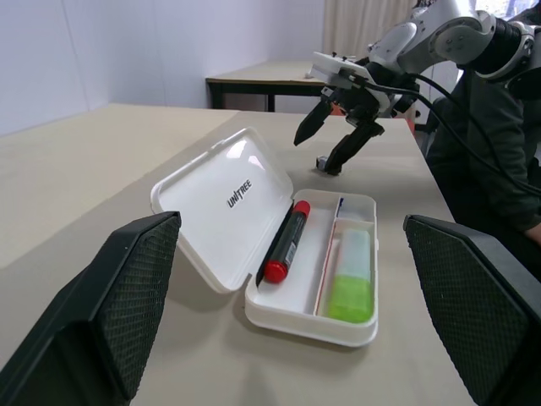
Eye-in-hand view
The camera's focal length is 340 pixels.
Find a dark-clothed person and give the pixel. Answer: x=500, y=196
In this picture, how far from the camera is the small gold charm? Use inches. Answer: There isn't a small gold charm in this view.
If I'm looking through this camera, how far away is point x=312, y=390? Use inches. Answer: 7.2 inches
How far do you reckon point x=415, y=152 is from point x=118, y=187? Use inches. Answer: 18.2 inches
